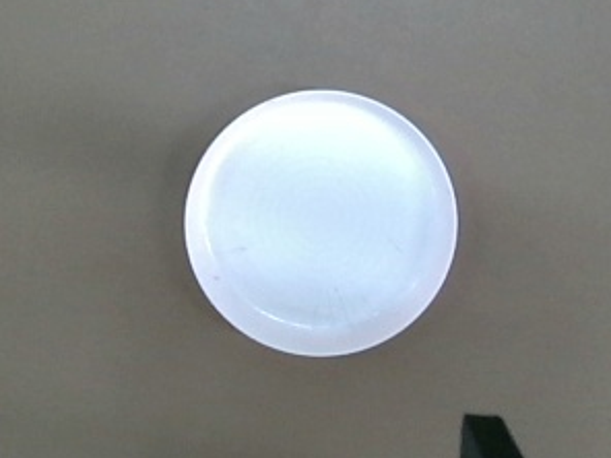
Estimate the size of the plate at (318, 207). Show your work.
Physical span ≈ 18.6 cm
Edges: (184, 223), (457, 223)
Span in the image = 457 − 184 = 273 px
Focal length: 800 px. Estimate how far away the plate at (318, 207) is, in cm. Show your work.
Distance = focal length × physical span / span in the image = 800 × 18.6 / 273 = 54.5 cm
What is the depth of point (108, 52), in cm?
55.2
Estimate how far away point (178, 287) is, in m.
0.57
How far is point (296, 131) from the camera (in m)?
0.55
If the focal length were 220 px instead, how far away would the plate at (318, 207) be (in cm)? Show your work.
Distance = focal length × physical span / span in the image = 220 × 18.6 / 273 = 15.0 cm
